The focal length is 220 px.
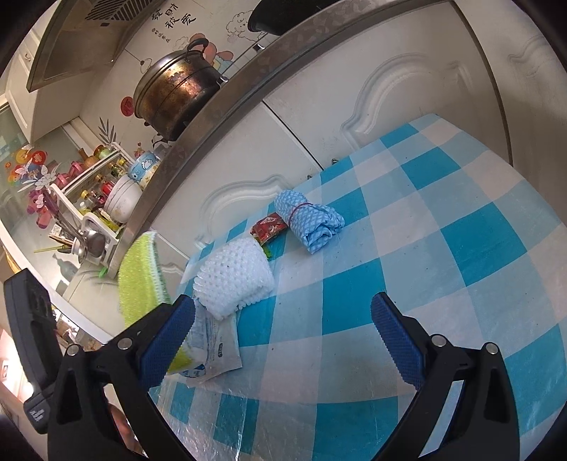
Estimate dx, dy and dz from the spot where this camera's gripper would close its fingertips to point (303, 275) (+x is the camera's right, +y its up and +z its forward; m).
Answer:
(0.018, -0.005, 0.094)

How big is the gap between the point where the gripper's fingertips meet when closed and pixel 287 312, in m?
0.08

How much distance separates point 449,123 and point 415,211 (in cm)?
16.7

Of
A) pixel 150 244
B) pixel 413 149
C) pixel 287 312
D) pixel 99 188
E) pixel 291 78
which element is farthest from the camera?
pixel 99 188

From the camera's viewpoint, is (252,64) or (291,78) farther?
(291,78)

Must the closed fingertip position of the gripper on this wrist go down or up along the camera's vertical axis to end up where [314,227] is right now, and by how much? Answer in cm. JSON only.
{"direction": "up", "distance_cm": 4.3}

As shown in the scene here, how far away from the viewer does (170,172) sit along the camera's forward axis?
0.36 metres

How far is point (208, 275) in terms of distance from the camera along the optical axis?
228mm

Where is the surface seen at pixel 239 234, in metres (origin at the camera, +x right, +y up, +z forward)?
(-0.090, 0.001, 0.422)

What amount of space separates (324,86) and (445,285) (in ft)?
1.01

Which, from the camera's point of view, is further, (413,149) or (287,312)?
(413,149)

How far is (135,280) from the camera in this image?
159 mm

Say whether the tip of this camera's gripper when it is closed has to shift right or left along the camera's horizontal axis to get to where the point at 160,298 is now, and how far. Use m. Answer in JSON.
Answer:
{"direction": "left", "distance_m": 0.102}

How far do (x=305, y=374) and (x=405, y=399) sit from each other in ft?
0.26

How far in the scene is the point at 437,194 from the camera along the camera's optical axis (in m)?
0.17

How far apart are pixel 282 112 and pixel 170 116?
348 mm

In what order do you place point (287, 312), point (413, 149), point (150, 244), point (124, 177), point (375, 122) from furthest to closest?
point (124, 177) → point (375, 122) → point (413, 149) → point (287, 312) → point (150, 244)

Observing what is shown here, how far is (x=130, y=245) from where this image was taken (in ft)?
1.71

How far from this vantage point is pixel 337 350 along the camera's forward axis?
0.14m

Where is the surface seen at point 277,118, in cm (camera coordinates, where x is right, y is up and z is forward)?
(-1.2, 18.8, 31.7)

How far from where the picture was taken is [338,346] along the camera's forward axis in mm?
144

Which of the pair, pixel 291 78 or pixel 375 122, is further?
pixel 375 122

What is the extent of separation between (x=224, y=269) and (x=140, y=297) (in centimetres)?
9.5

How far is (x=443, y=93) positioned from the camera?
239 millimetres

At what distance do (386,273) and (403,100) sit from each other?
11.56 inches

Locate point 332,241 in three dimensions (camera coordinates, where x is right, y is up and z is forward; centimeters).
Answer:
(5.0, -0.7, 22.8)

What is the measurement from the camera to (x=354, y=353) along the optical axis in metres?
0.13
